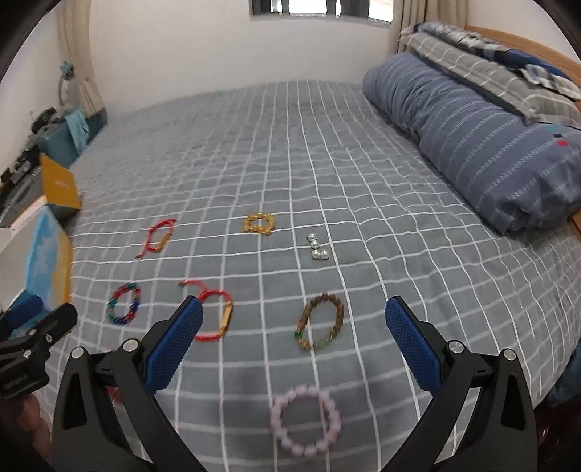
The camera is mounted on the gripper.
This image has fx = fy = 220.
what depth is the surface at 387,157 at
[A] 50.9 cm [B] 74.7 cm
[A] 50.9 cm
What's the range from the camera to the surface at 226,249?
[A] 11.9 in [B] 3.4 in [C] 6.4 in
[A] 11.9 in
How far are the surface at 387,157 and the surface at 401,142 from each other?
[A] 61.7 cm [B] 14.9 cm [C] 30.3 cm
[B] 14.9 cm
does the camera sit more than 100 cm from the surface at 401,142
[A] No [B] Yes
[A] No
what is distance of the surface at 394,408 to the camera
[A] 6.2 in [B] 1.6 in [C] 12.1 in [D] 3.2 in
[A] 6.2 in
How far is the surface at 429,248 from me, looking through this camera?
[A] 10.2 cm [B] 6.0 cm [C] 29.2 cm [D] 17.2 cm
[C] 29.2 cm
